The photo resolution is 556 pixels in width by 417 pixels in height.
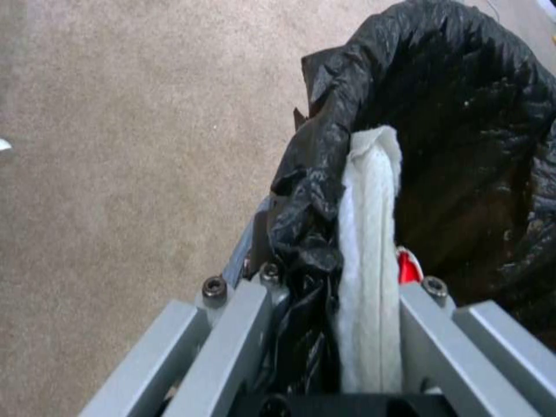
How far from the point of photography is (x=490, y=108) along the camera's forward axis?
6.67 inches

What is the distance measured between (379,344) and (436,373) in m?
0.018

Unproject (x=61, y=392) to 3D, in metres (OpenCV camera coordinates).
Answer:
(-0.251, 0.162, 0.328)

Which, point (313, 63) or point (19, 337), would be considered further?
point (19, 337)

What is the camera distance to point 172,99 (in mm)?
519

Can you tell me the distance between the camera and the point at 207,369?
0.216ft

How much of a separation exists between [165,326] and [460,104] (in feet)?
0.606

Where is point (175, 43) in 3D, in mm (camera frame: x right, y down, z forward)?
(-203, -245, 563)

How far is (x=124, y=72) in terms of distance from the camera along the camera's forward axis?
493 mm

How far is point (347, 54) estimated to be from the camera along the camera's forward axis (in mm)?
120

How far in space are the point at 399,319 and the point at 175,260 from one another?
15.62 inches

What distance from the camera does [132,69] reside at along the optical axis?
50.2 centimetres

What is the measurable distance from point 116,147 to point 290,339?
1.472ft

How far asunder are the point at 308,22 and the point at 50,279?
2.435ft

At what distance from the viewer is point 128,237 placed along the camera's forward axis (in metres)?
0.412

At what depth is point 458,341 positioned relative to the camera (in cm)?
7.0

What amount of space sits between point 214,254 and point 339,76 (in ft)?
1.254

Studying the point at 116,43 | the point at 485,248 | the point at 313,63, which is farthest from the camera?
the point at 116,43

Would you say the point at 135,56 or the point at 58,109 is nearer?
the point at 58,109

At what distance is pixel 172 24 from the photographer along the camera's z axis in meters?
0.576

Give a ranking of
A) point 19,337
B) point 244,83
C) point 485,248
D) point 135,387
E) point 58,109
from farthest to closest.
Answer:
1. point 244,83
2. point 58,109
3. point 19,337
4. point 485,248
5. point 135,387

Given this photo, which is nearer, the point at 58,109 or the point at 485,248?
the point at 485,248

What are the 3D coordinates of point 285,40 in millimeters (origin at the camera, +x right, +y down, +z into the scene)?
(21, -321, 725)
